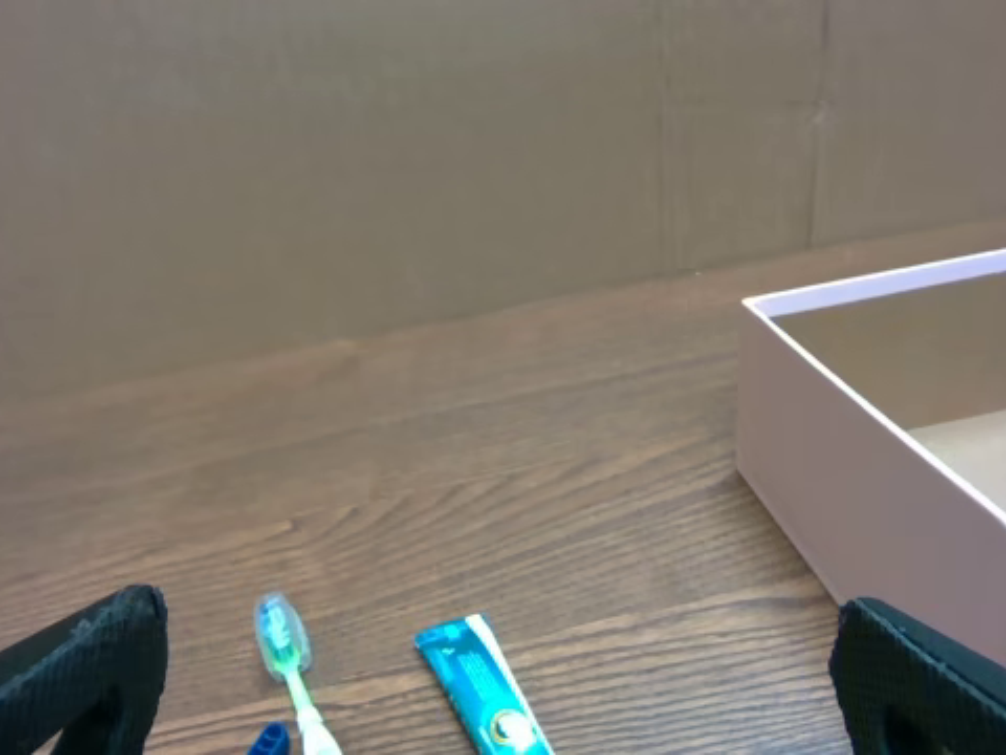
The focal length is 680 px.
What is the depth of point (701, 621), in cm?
29.6
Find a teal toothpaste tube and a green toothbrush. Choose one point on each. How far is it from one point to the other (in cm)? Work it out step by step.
Teal toothpaste tube: pixel (457, 646), depth ≈ 29.0 cm
Green toothbrush: pixel (281, 638), depth ≈ 29.7 cm
Offset across the image ≈ 7.8 cm
Depth offset = 29.7 - 29.0 = 0.7 cm
Total distance = sqrt(offset across the image^2 + depth offset^2) = sqrt(7.8^2 + 0.7^2) = 7.8 cm
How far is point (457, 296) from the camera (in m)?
0.609
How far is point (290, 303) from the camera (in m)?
0.587
